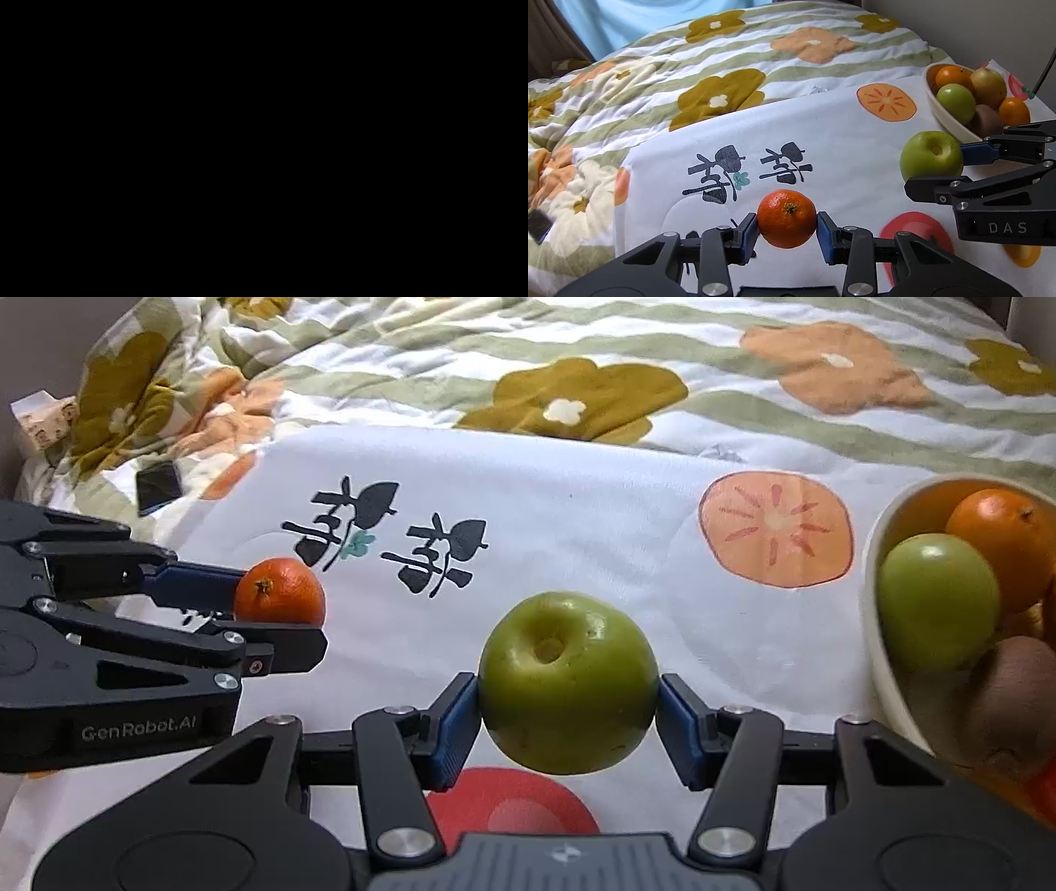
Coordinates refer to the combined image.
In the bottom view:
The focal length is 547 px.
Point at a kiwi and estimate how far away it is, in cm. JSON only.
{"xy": [1018, 692], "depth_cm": 14.2}
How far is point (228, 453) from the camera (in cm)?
71.1
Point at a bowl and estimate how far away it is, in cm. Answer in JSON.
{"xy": [886, 684], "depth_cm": 16.1}
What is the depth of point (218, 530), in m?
0.297
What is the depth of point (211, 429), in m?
0.751
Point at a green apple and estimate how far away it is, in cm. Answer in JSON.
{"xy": [568, 684], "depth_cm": 11.6}
